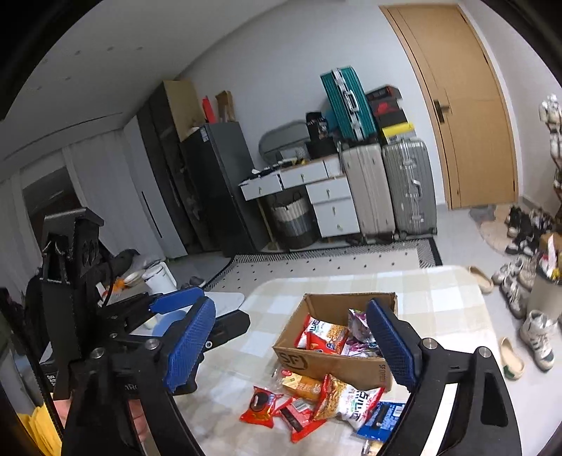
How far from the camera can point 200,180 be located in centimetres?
208.8

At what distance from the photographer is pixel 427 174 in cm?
127.7

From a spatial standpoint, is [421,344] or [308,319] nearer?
[421,344]

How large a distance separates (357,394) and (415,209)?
1.52 m

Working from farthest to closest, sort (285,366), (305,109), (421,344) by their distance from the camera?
(305,109), (285,366), (421,344)

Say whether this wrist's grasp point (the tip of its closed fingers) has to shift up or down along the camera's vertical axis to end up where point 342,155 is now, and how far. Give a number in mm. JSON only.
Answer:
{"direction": "up", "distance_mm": 693}

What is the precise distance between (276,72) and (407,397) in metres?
2.47

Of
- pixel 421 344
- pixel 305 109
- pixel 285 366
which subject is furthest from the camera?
pixel 305 109

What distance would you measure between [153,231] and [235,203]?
6.446ft

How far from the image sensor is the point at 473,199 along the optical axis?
155.0 cm

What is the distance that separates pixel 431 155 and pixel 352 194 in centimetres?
92.8

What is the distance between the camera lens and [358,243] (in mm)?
1792

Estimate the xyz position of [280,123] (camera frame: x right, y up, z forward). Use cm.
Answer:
(-11.4, 121.0, 194.7)

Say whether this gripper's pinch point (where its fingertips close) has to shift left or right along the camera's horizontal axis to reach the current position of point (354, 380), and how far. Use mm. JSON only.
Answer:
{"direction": "right", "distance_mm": 102}

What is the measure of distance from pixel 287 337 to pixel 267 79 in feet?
7.66

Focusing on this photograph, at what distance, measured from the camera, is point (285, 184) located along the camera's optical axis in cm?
176.3

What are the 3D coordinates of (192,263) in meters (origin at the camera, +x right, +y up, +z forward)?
(-1.328, -0.268, 2.672)

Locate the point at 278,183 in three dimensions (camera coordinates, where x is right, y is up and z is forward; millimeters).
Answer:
(-116, 509, 1778)

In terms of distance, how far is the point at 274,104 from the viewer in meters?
1.87

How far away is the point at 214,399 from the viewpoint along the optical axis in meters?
0.36

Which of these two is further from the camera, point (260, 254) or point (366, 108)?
point (260, 254)

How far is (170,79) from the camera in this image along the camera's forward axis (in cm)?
182.9

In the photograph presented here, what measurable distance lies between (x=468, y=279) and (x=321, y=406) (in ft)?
1.54

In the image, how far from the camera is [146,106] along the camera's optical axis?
1.93m

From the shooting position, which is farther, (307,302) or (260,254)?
(260,254)

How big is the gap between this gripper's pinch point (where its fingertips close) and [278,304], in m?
0.53

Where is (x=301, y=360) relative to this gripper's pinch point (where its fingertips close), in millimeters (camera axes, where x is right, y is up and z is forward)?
(15, -161, 197)
